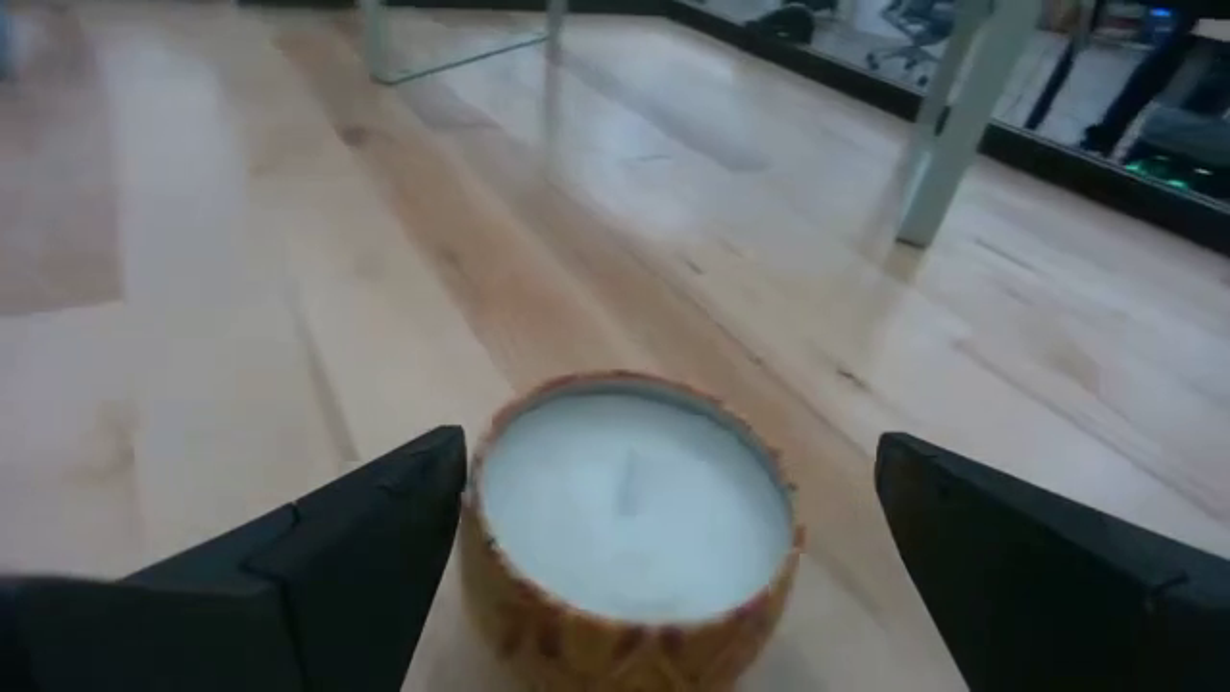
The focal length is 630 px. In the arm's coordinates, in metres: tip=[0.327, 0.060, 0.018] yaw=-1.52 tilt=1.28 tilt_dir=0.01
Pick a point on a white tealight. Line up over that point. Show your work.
White tealight: at (639, 512)
Where the gripper would land: (671, 478)
Gap right in the picture ≈ -0.006 m
Gap up in the picture ≈ -0.008 m
Picture right, in the arm's axes = (cos(yaw), sin(yaw)) = (cos(-1.52), sin(-1.52)) = (0.051, -0.999)
Picture up, in the arm's axes = (-sin(yaw), cos(yaw)) = (0.999, 0.051)
Move = gap right × picture right + gap up × picture up = -0.006 × (0.051, -0.999) + (-0.008) × (0.999, 0.051) = (-0.008, 0.006) m
New position = tip + move = (0.327, 0.060) + (-0.008, 0.006) = (0.319, 0.066) m
Length of the move = √((-0.008)² + 0.006²) = 0.010 m
Lined up to begin with (within 0.02 m)? 0.010 < 0.02, so yes
